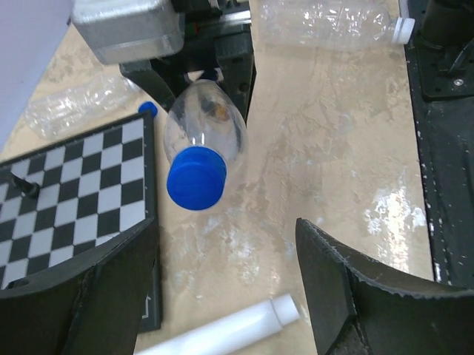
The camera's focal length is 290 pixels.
With pixel rows counted downward from the top edge, which has the smaller row number, the white stick at (246, 327) or the round blue plastic screw cap at (147, 105)?
1) the round blue plastic screw cap
2) the white stick
1) the round blue plastic screw cap
If the photo is rotated 180 degrees, on which side of the bottle at (336, 25) does the white stick at (246, 327) appear, left or right?
1) left
2) right
2) right
If this photo were flipped left-to-right, would the bottle at (336, 25) be to the right or left of the round blue plastic screw cap at (147, 105)?
1) left
2) right
1) left
Cutting the photo along a vertical line between the round blue plastic screw cap at (147, 105) and the white stick at (246, 327), which half, right or left, would the white stick at (246, 327) end up in?
1) right
2) left
1) right
In image coordinates where y increases downward, which object has the smaller y value: the bottle at (336, 25) or the white stick at (246, 327)?
1) the bottle
2) the white stick
1) the bottle
